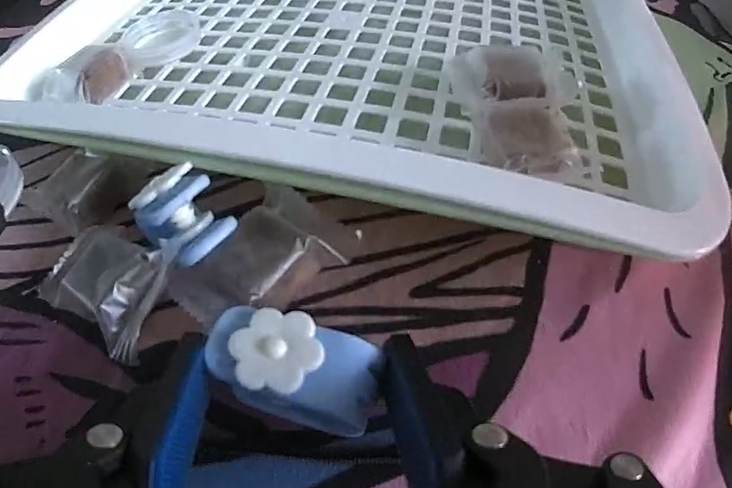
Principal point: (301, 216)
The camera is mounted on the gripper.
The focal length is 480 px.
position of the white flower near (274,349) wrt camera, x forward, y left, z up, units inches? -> (4.2, 0.2, -1.2)
